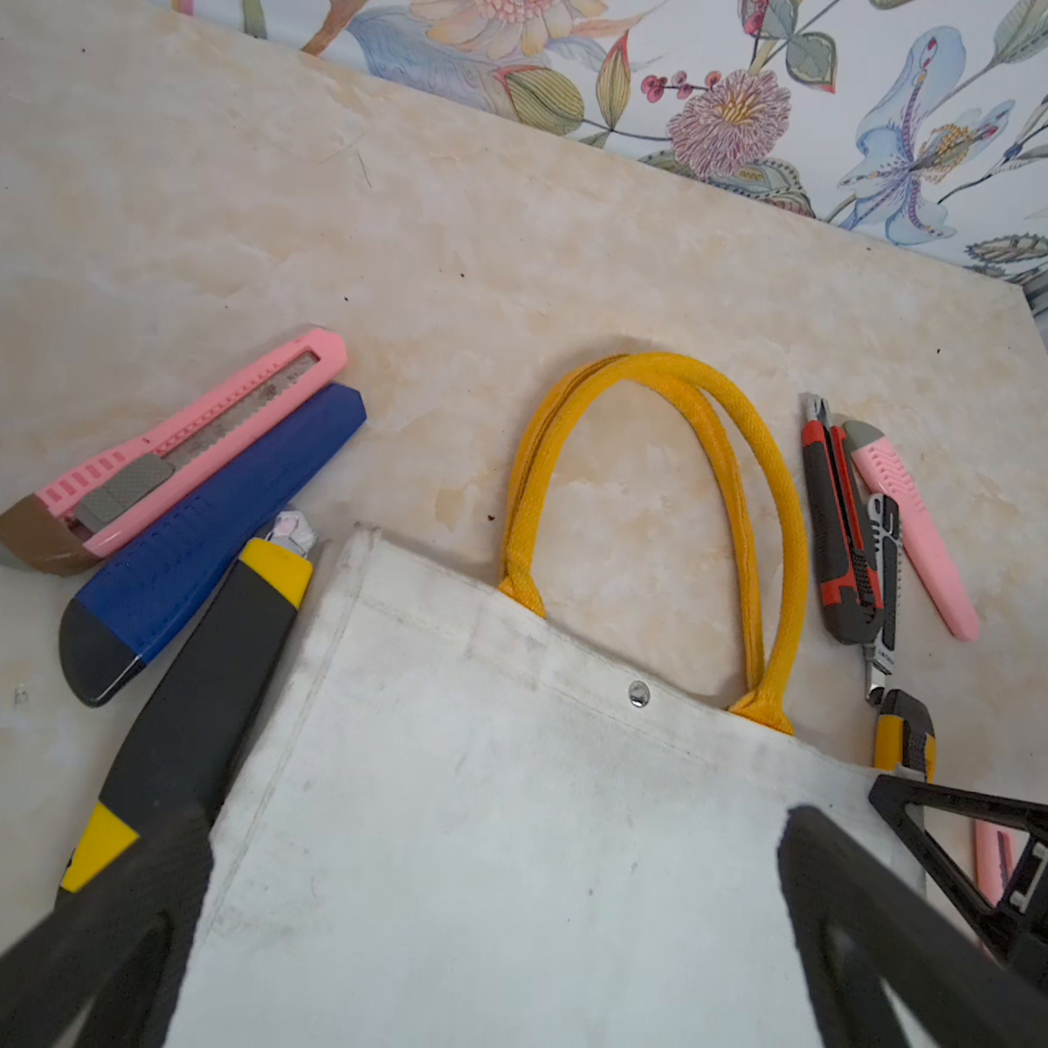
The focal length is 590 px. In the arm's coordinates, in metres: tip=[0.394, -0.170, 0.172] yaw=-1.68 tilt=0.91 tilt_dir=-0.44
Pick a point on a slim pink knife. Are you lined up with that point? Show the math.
Slim pink knife: pixel (917, 533)
Going straight down, the gripper lands at: (348, 795)
Gap right in the picture ~ 0.369 m
Gap up in the picture ~ 0.143 m
Picture right, in the arm's axes = (cos(yaw), sin(yaw)) = (cos(-1.68), sin(-1.68)) = (-0.109, -0.994)
Picture up, in the arm's axes = (-sin(yaw), cos(yaw)) = (0.994, -0.109)
Move = gap right * picture right + gap up * picture up = 0.369 * (-0.109, -0.994) + 0.143 * (0.994, -0.109) = (0.102, -0.382) m
Goal = tip + move = (0.394, -0.170) + (0.102, -0.382) = (0.496, -0.552) m
Length of the move = sqrt(0.102**2 + (-0.382)**2) = 0.395 m
Lined up (within 0.02 m)? 0.395 >= 0.02, so no
